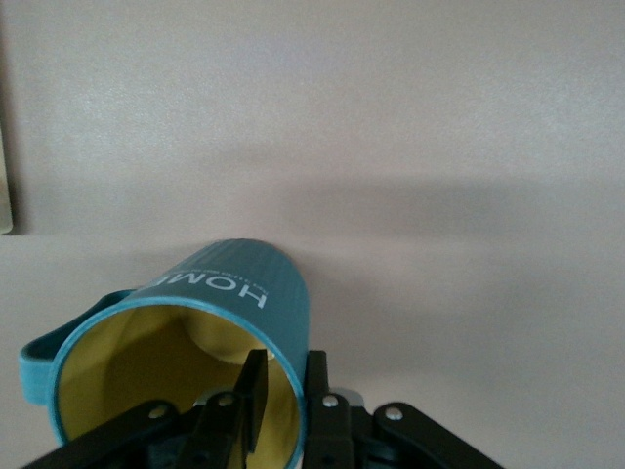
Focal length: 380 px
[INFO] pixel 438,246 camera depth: 206mm
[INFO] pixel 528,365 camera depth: 221mm
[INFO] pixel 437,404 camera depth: 226mm
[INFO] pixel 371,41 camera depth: 185mm
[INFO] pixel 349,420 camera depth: 109mm
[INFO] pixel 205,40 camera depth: 186mm
